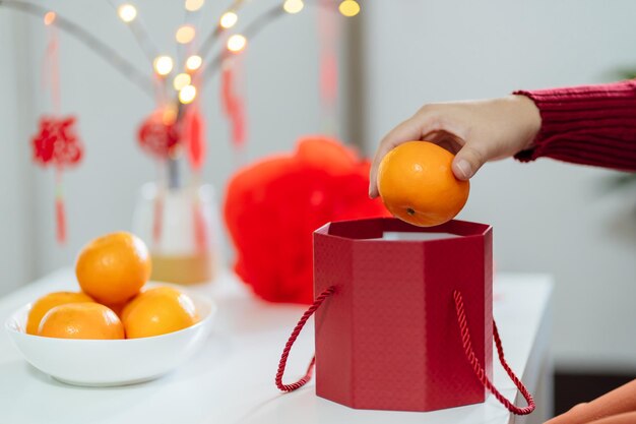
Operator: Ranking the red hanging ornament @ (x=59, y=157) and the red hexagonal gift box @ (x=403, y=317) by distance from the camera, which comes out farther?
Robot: The red hanging ornament.
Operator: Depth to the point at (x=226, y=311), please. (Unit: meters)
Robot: 1.475 m.
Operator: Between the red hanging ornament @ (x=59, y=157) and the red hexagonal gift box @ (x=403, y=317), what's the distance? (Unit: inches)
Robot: 19.0 in.
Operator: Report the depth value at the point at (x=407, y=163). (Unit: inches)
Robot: 44.3 in.
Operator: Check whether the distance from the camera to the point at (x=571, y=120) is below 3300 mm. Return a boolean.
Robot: True
